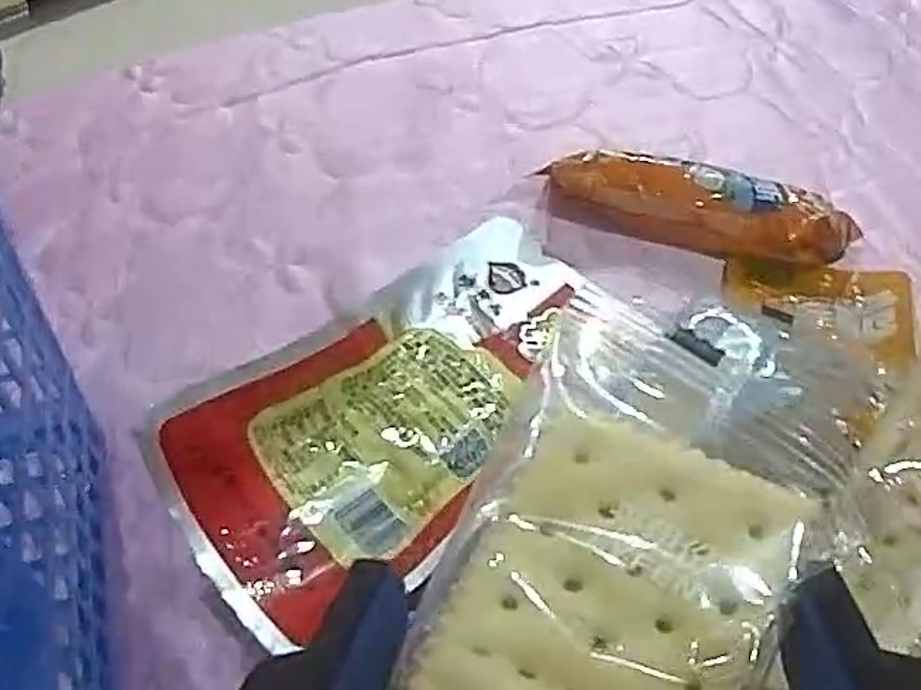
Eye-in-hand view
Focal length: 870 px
### Locate the red pouch and estimate the distance from the camera (cm).
334,476, 22.1 centimeters

